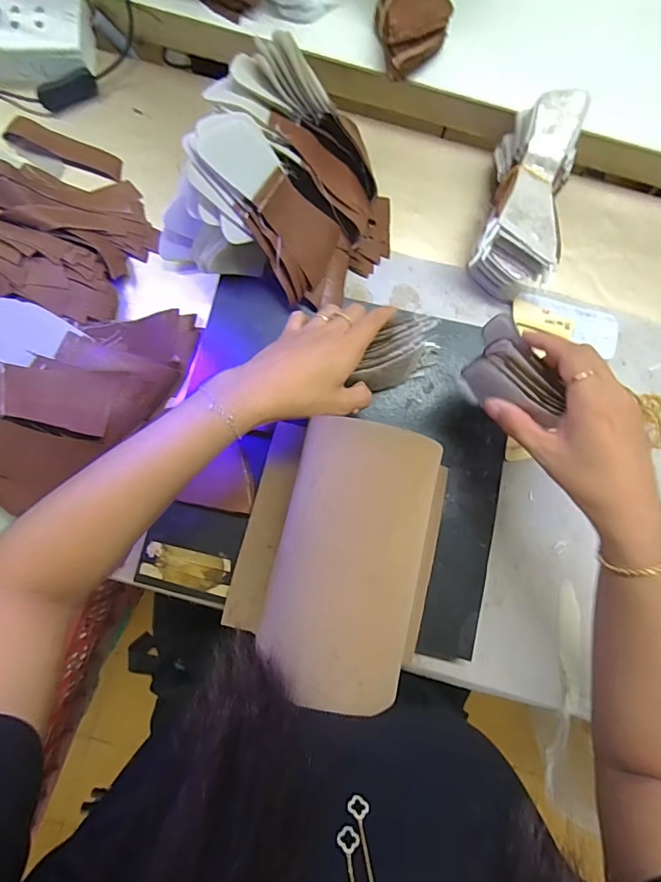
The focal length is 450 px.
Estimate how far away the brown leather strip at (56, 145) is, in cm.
46.9
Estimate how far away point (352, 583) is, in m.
0.274
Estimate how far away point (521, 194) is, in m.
0.395
